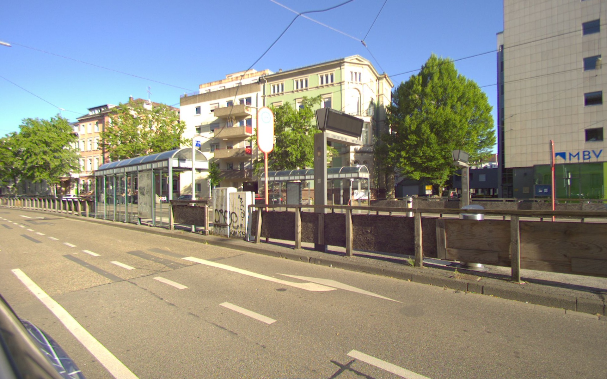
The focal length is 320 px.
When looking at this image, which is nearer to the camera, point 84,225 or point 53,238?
point 53,238

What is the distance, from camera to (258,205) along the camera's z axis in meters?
8.35

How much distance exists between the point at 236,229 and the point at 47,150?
59.8 meters

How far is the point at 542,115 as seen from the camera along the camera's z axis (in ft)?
104

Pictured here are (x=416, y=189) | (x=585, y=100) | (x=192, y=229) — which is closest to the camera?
(x=192, y=229)

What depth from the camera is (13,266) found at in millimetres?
6535

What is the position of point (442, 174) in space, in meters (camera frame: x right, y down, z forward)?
(14.20, -1.30, 31.18)

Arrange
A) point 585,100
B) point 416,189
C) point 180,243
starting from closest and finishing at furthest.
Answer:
point 180,243 < point 585,100 < point 416,189

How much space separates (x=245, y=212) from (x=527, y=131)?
35.1 meters

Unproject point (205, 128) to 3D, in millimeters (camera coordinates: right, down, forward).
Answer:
(-13404, -8426, 45370)

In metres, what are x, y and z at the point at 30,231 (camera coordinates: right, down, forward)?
(-10.99, 1.72, 12.94)

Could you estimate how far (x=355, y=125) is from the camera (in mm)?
8202

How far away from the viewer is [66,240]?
10141 millimetres

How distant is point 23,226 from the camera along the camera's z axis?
1499 centimetres

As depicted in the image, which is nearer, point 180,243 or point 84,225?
point 180,243

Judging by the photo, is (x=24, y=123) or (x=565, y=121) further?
(x=24, y=123)

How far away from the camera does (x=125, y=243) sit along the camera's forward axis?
363 inches

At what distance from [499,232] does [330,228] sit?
314 centimetres

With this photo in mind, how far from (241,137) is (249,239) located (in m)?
34.5

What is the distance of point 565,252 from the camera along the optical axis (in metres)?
4.26

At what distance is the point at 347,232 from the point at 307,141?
2582 cm

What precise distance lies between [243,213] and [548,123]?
35.4 metres

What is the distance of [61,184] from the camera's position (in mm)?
63547
